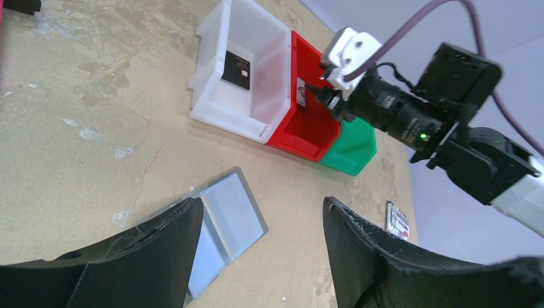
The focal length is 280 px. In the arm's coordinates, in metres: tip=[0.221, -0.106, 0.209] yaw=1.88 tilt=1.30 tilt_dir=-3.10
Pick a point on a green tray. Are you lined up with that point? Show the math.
Green tray: pixel (354, 149)
Where the gripper would land if lowered straight down: (137, 230)
Error right in the image ≈ 0.363 m
Error up in the image ≈ 0.178 m
Image right, in the arm's axes = (cos(yaw), sin(yaw)) = (cos(1.88), sin(1.88)) = (-0.304, 0.953)
Image up, in the arm's axes = (-sin(yaw), cos(yaw)) = (-0.953, -0.304)
Move = error right × image right + error up × image up = 0.363 × (-0.304, 0.953) + 0.178 × (-0.953, -0.304) = (-0.280, 0.292) m
Goal = tip + move = (0.221, -0.106) + (-0.280, 0.292) = (-0.059, 0.186) m
Length of the move = √((-0.280)² + 0.292²) = 0.405 m
Lined up (within 0.02 m)? 0.405 ≥ 0.02, so no
